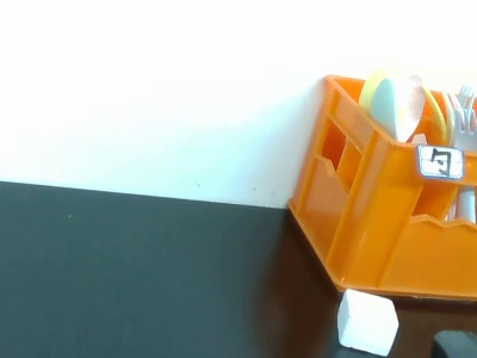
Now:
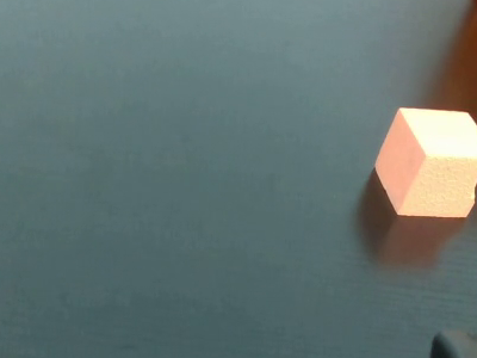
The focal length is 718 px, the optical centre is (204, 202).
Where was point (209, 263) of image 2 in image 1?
out of view
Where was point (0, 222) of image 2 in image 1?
out of view
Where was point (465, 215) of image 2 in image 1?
out of view
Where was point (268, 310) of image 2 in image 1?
out of view
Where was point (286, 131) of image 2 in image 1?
out of view
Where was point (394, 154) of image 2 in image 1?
out of view
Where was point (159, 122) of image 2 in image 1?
out of view
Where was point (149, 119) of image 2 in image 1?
out of view
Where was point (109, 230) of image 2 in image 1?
out of view
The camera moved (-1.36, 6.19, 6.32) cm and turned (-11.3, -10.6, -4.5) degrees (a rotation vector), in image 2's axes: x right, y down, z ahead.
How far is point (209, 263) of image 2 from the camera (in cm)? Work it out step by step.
In image 1: out of view, so can't triangulate
Depth ≈ 29.3 cm
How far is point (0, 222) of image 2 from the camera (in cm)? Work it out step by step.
In image 1: out of view, so can't triangulate
Depth ≈ 29.0 cm
